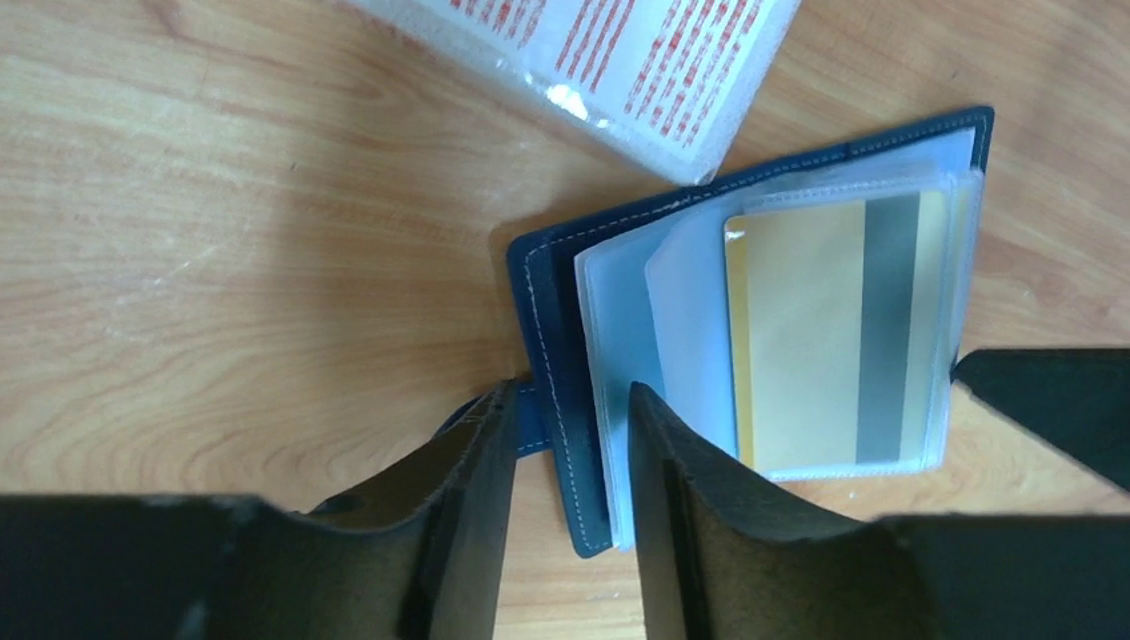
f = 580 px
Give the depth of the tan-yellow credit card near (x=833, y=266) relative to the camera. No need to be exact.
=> Around 15 cm.
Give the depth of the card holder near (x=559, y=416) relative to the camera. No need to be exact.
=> Around 16 cm.
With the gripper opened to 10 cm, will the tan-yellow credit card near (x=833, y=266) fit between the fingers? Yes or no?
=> Yes.
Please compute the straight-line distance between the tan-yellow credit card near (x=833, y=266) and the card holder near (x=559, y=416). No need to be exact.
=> Around 8 cm.
